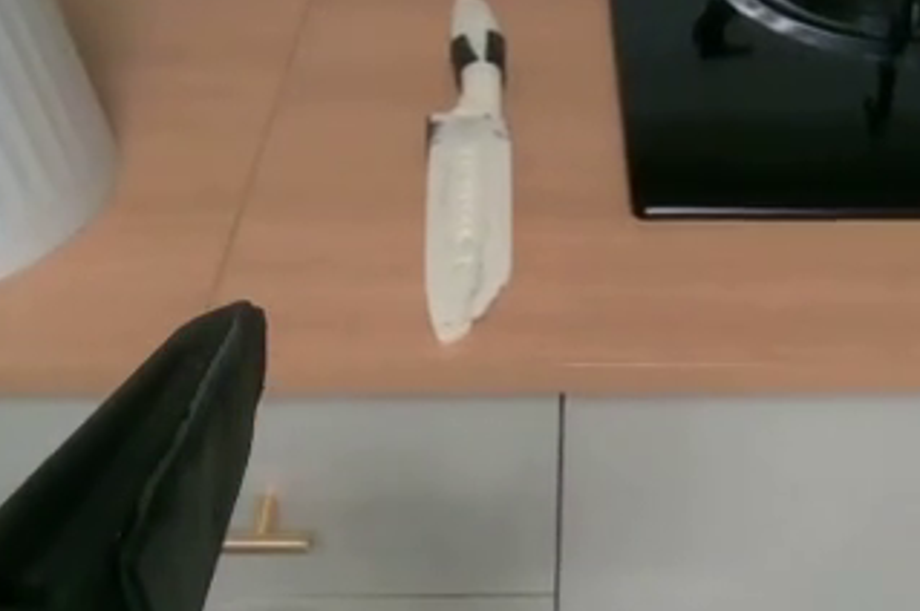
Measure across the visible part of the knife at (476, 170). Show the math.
Actual size: about 4.3 cm
Opposite edges: (428, 170), (511, 170)
Size in the image = 511 - 428 = 83 px
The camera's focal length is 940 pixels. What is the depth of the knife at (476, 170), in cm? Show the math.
Depth = focal length * actual size / size in the image = 940 * 4.3 / 83 = 48.7 cm
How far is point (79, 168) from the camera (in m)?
0.446
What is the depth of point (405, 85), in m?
0.558
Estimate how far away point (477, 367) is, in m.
0.423
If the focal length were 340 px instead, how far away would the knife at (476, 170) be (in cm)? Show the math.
Depth = focal length * actual size / size in the image = 340 * 4.3 / 83 = 17.6 cm
